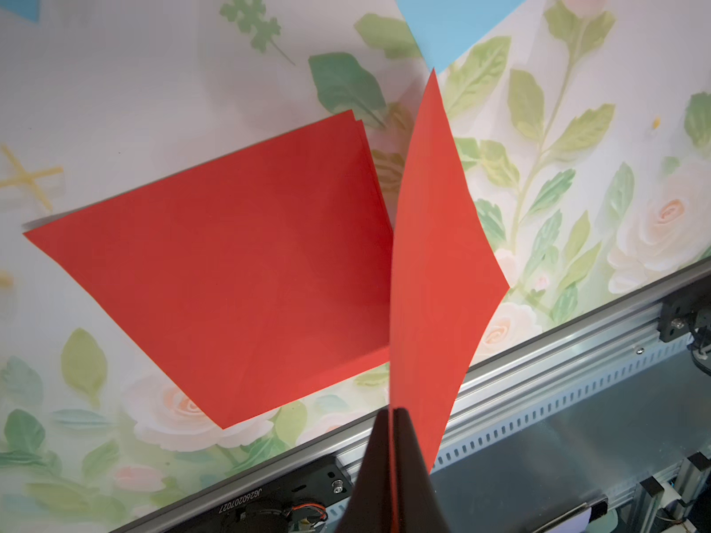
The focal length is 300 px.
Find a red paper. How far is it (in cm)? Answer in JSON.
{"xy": [234, 261], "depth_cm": 19.9}
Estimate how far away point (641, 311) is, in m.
0.347
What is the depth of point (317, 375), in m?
0.258
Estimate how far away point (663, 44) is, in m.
0.208
